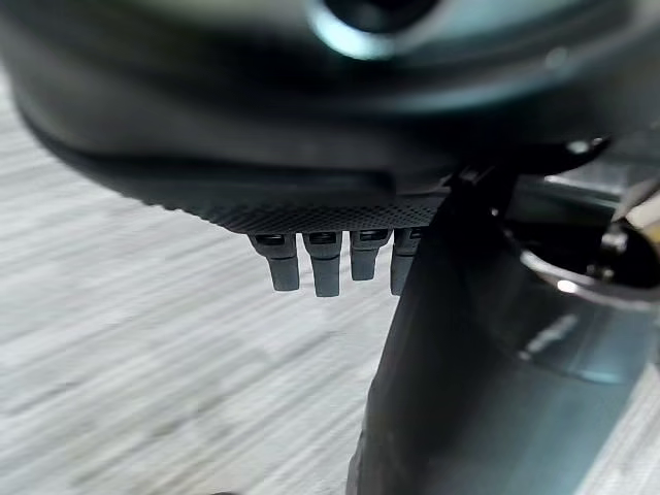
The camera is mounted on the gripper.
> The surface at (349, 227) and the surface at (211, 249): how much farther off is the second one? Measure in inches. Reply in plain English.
About 18.8 inches.
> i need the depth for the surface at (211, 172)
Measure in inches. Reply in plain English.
2.5 inches, roughly.
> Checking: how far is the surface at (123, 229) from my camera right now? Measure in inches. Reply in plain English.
It's 21.2 inches away.
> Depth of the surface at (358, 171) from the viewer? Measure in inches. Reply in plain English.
Estimated at 2.5 inches.
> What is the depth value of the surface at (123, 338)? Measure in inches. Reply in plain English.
19.5 inches from the camera.
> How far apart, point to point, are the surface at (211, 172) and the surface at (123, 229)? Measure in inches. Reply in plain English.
The distance is about 23.4 inches.
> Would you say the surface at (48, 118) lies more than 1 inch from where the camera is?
Yes
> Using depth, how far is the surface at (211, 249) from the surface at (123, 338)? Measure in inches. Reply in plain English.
Looks like 7.7 inches.
